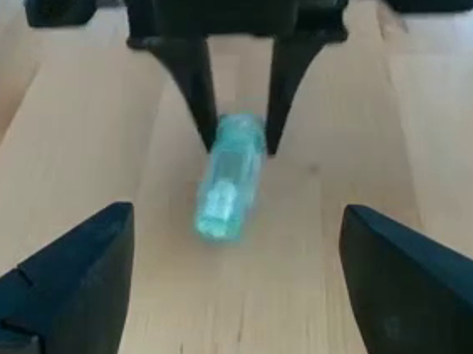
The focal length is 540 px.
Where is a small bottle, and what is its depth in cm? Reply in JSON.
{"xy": [232, 173], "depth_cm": 26.6}
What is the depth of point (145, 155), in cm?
31.1
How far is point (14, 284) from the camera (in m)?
0.071
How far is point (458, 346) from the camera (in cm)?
6.6
